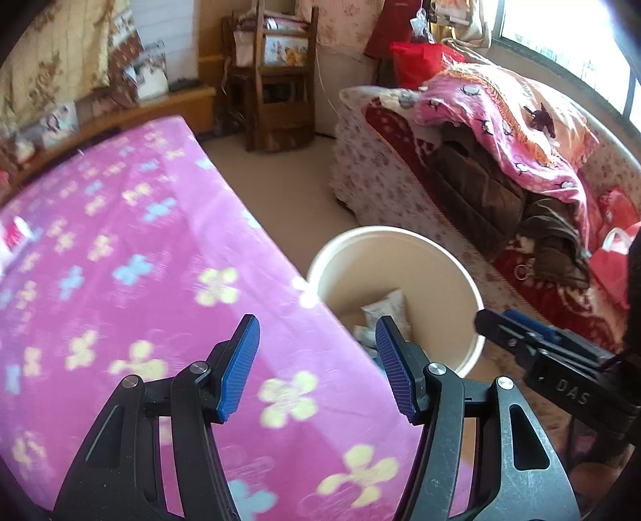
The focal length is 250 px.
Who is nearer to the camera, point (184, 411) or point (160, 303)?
point (184, 411)

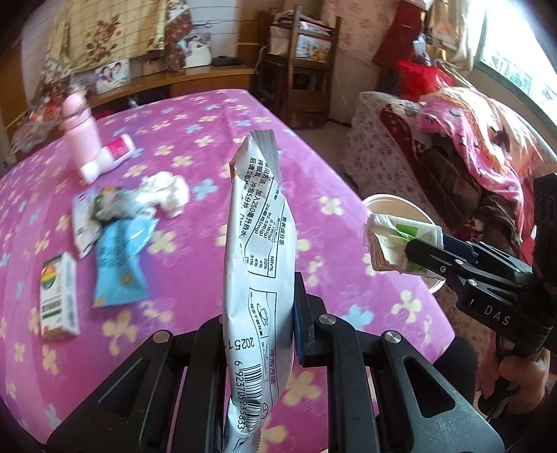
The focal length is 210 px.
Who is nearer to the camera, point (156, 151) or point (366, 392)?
point (366, 392)

